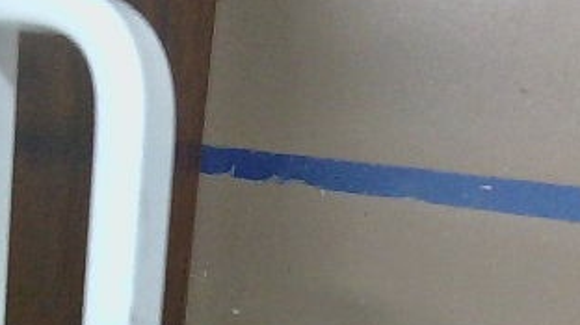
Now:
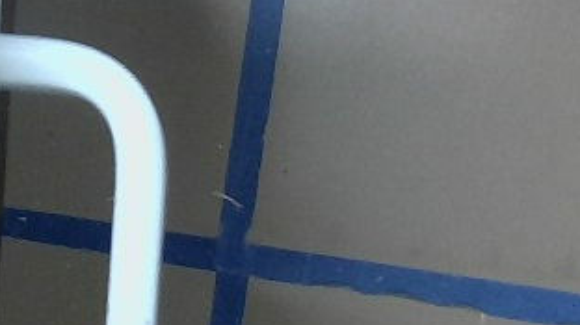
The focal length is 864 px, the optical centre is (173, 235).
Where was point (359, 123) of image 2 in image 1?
out of view
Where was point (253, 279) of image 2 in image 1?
out of view
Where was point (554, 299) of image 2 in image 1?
out of view
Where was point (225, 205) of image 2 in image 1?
out of view
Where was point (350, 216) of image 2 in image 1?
out of view
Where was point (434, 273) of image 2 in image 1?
out of view
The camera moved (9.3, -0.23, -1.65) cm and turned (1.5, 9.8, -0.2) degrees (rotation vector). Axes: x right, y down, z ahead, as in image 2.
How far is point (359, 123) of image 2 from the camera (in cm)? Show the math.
Match in image 1: out of view, so can't triangulate
Depth ≈ 24.4 cm
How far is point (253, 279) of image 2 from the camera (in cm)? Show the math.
Match in image 1: out of view, so can't triangulate
Depth ≈ 25.4 cm
